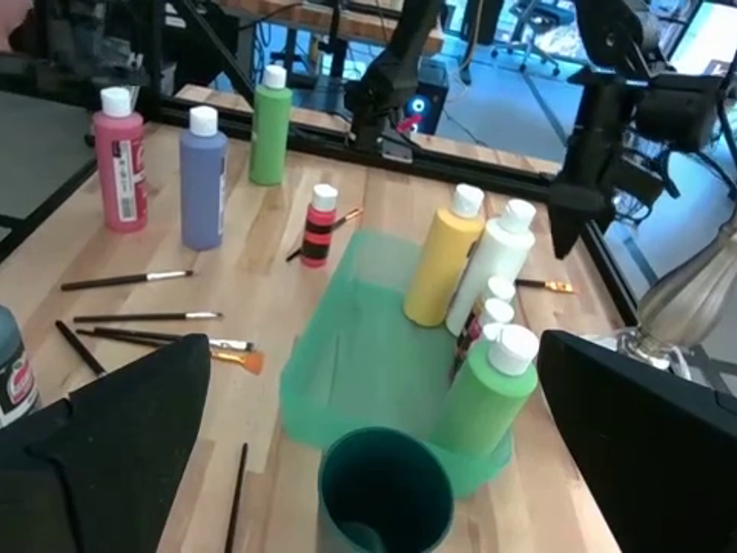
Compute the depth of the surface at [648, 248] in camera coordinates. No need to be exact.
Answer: Approximately 106 inches.
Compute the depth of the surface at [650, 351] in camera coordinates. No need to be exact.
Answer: Approximately 18 inches.
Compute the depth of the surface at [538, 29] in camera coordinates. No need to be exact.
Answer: Approximately 181 inches.
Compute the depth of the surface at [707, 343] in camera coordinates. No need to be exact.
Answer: Approximately 86 inches.
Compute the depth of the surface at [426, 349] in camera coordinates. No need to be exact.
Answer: Approximately 21 inches.
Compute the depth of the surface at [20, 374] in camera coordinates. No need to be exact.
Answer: Approximately 12 inches.
